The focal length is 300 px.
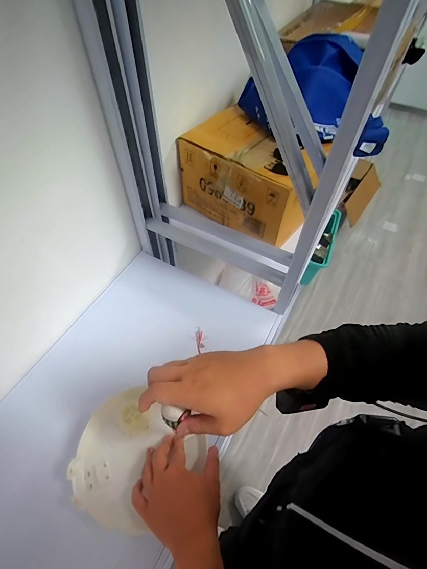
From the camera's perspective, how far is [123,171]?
61.1cm

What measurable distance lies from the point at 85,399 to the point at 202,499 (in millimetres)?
385

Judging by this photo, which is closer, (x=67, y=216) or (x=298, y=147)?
(x=298, y=147)

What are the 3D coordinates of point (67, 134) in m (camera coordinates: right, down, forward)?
(-0.257, -0.265, 0.521)

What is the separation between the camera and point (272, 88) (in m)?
0.385

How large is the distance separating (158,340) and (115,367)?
4.66 inches

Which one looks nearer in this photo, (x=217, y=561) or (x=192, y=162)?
(x=217, y=561)

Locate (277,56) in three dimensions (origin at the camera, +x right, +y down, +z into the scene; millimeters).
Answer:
(82, -292, 378)

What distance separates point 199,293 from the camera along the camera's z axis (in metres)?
0.759

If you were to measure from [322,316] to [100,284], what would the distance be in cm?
159.7

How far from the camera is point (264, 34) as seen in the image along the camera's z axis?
354mm

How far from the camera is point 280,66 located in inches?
15.18

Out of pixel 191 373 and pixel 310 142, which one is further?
pixel 310 142

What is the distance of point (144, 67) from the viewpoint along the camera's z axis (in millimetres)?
511

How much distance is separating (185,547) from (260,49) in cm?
61.4

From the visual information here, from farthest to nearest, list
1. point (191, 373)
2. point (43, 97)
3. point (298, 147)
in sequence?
point (43, 97)
point (298, 147)
point (191, 373)

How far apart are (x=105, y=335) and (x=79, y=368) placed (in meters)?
0.092

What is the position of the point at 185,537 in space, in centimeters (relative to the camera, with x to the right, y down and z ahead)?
(-3.5, 31.5, 36.8)

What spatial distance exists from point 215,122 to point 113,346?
0.671m

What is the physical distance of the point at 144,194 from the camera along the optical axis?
682 millimetres

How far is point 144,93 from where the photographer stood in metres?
0.534

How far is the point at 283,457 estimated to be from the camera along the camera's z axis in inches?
54.74

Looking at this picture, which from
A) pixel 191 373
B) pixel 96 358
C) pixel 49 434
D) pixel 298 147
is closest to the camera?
pixel 191 373
